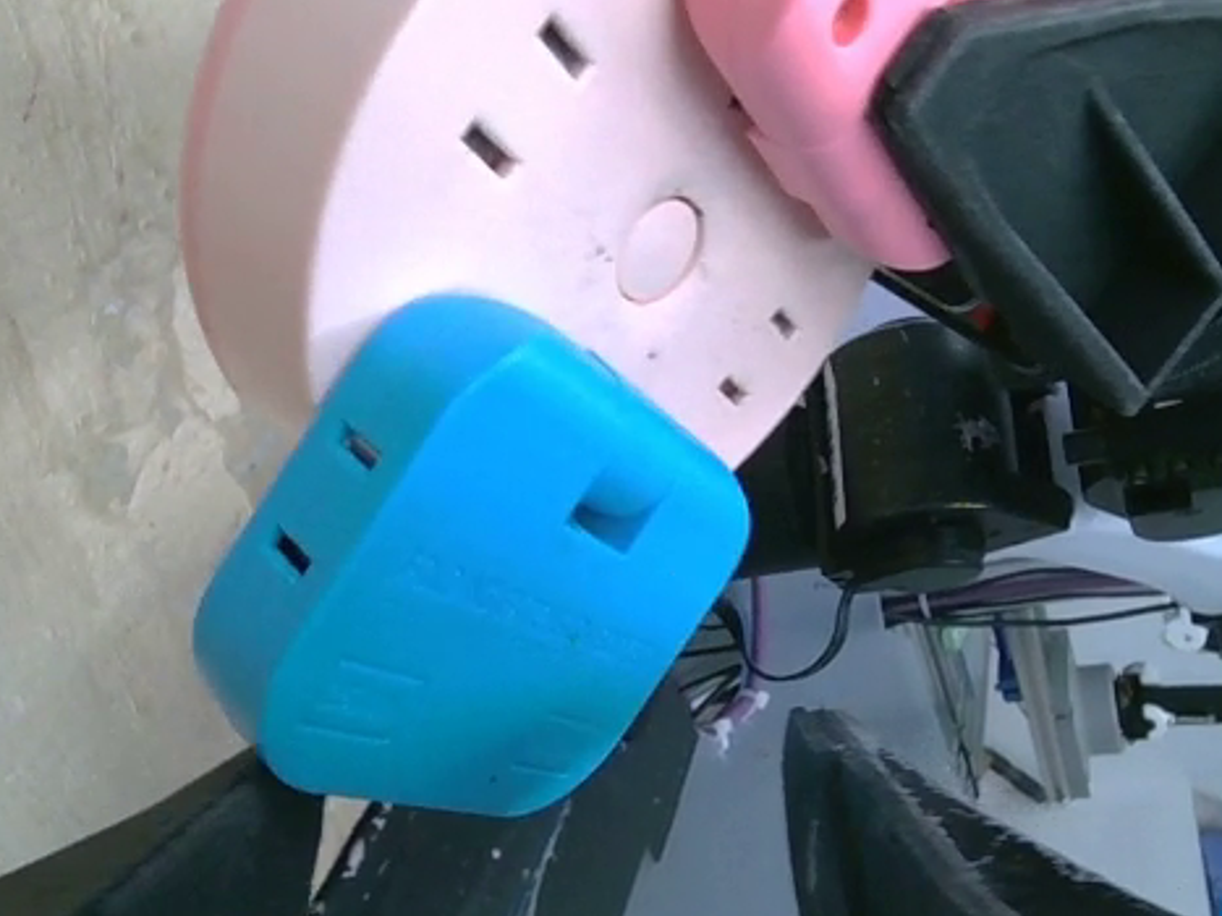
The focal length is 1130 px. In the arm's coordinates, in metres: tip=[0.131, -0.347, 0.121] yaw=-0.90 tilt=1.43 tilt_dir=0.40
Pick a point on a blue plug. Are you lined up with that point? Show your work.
Blue plug: pixel (469, 579)
Spot straight below the gripper: (569, 728)
Error right in the picture ≈ -0.035 m
Error up in the picture ≈ 0.007 m
Picture right, in the arm's axes = (cos(yaw), sin(yaw)) = (cos(-0.90), sin(-0.90)) = (0.622, -0.783)
Picture up, in the arm's axes = (-sin(yaw), cos(yaw)) = (0.783, 0.622)
Move = error right × picture right + error up × picture up = -0.035 × (0.622, -0.783) + 0.007 × (0.783, 0.622) = (-0.016, 0.032) m
Target = tip + move = (0.131, -0.347) + (-0.016, 0.032) = (0.115, -0.315) m
Distance to move = √((-0.016)² + 0.032²) = 0.036 m
Lined up (within 0.02 m)? 0.036 ≥ 0.02, so no
